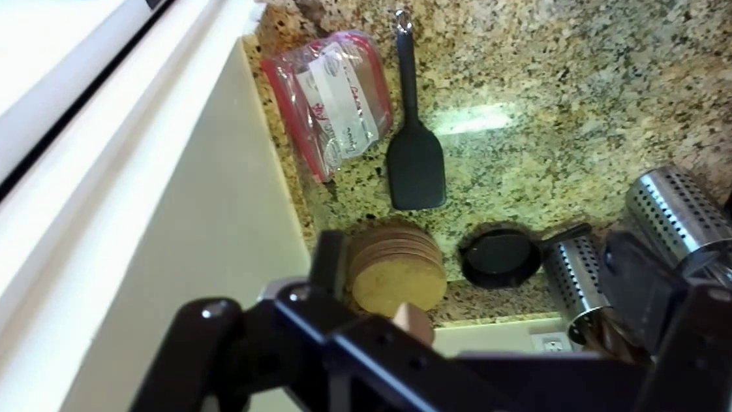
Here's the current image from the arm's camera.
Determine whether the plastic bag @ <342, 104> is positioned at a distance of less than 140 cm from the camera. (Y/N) Y.
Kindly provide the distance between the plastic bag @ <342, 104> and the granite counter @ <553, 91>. About 33.2 cm.
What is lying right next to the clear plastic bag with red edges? A black spatula
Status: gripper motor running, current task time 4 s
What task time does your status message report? The status message reports a task time of 4 s.
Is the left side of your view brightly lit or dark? Very bright, overexposed
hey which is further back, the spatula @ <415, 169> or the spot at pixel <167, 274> The spatula @ <415, 169>.
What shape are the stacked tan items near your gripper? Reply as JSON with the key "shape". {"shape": "round"}
